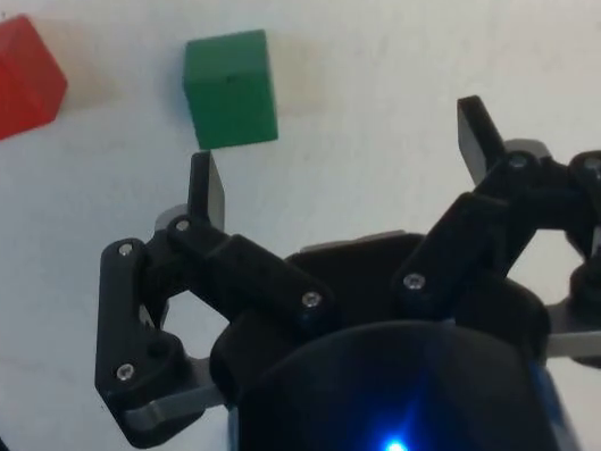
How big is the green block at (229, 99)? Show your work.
True size ≈ 6.5 cm
Opposite edges: (221, 37), (235, 144)
Size in the image = √((235 − 221)² + (144 − 37)²) = 108 px
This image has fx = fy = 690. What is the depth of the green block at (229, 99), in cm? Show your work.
Depth = focal length × true size ÷ size in the image = 690 × 6.5 ÷ 108 = 41.5 cm
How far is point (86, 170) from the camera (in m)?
0.49
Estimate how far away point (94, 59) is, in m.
0.43
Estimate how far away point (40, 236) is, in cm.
53.2
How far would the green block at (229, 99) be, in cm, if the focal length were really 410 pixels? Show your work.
Depth = focal length × true size ÷ size in the image = 410 × 6.5 ÷ 108 = 24.7 cm
